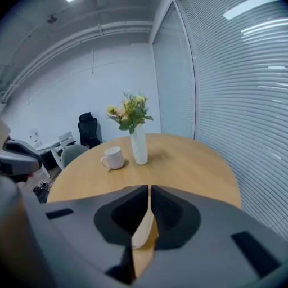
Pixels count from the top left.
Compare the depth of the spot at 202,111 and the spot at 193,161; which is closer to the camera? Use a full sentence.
Comparing the spot at 202,111 and the spot at 193,161, the smaller distance from the camera belongs to the spot at 193,161.
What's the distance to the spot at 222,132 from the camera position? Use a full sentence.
In camera coordinates, the spot at 222,132 has a depth of 460 mm.
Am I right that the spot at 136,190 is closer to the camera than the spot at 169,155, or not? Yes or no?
Yes.
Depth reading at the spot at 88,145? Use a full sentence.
Measured from the camera, the spot at 88,145 is 1547 mm away.
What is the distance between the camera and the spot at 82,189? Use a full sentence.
The spot at 82,189 appears at a camera distance of 311 mm.
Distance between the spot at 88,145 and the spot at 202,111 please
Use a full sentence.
The Euclidean distance from the spot at 88,145 to the spot at 202,111 measures 1894 mm.
